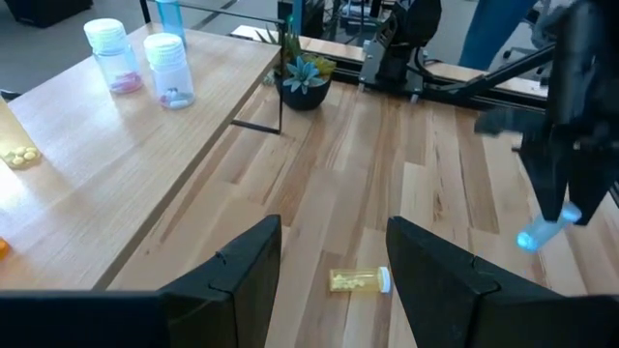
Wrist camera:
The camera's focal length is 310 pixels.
Is the green plant at [304, 78] positioned less than 92 cm from the arm's fingertips? Answer in JSON.

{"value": true}

Measure how far the pale yellow bottle at [364, 279] is from the gripper's fingertips. Use cm. A rough figure will do. Answer in JSON.

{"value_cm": 27}

How far in the gripper's pointing direction does the white cap at [106, 34] lie beyond the fingertips? Use cm. A rough figure will do. Answer in JSON.

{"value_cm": 21}

